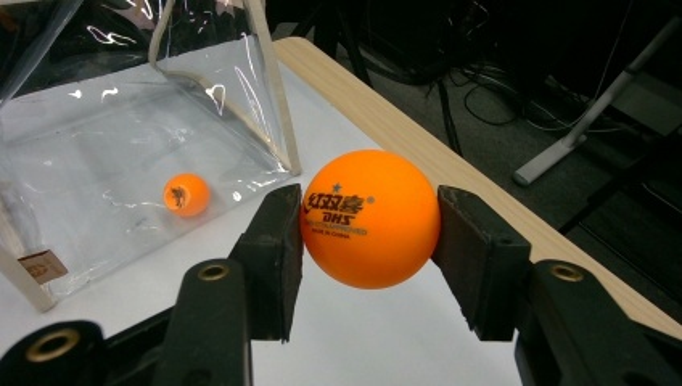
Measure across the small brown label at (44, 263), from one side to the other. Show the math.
Physical size: about 2.1 cm
Opposite edges: (32, 276), (54, 255)
Size in the image = sqrt((54 - 32)^2 + (276 - 255)^2) = 30 px
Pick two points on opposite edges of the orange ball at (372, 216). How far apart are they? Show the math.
Physical size: about 3.6 cm
Opposite edges: (321, 268), (417, 171)
Size in the image = sqrt((417 - 321)^2 + (268 - 171)^2) = 136 px
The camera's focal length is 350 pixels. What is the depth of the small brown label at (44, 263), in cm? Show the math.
Distance from the camera = focal length * physical size / size in the image = 350 * 2.1 / 30 = 24.5 cm
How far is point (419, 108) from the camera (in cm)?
154.1
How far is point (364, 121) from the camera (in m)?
0.483
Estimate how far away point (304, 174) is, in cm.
38.5
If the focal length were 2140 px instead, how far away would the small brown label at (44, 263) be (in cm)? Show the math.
Distance from the camera = focal length * physical size / size in the image = 2140 * 2.1 / 30 = 149.8 cm
